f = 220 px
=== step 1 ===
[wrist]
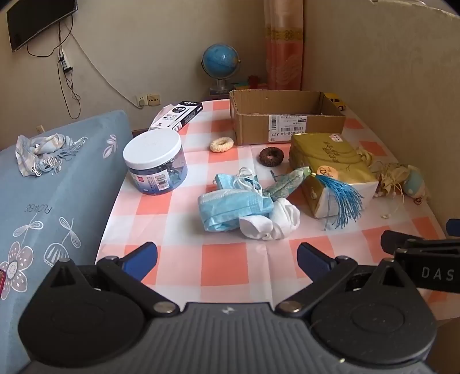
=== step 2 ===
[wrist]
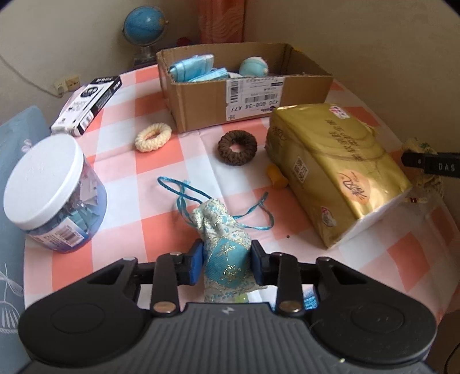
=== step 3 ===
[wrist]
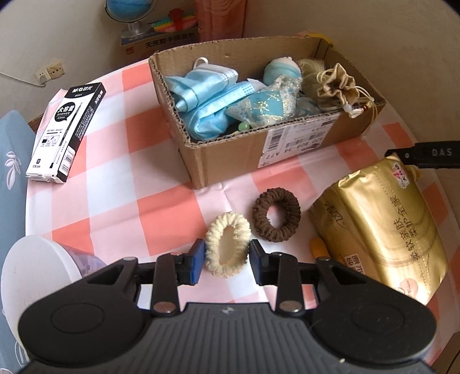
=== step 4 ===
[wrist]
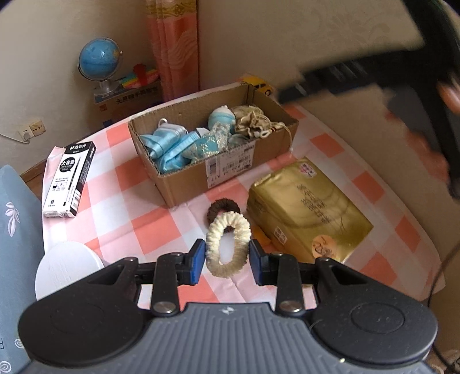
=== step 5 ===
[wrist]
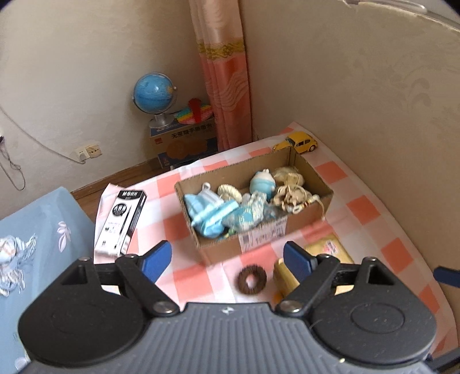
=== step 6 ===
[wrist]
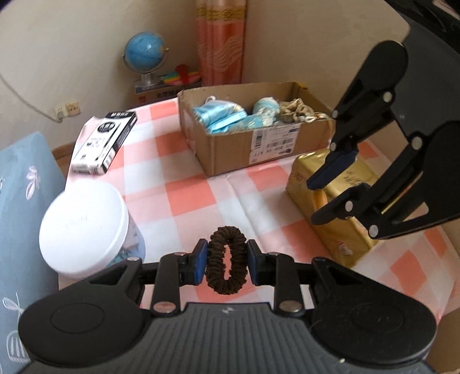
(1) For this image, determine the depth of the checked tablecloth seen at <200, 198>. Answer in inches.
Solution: 10.3 inches
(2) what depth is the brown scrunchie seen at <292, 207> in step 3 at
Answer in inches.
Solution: 7.0 inches
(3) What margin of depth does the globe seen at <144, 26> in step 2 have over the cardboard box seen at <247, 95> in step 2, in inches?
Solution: 17.5 inches
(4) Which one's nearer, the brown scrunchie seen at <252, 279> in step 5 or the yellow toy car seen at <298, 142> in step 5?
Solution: the brown scrunchie
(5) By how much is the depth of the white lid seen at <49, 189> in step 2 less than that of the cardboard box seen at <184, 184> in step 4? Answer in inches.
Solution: 5.3 inches
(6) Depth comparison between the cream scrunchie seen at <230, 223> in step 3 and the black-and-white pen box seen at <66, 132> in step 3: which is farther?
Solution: the black-and-white pen box
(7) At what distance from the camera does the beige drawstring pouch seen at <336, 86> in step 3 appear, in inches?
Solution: 5.9 inches
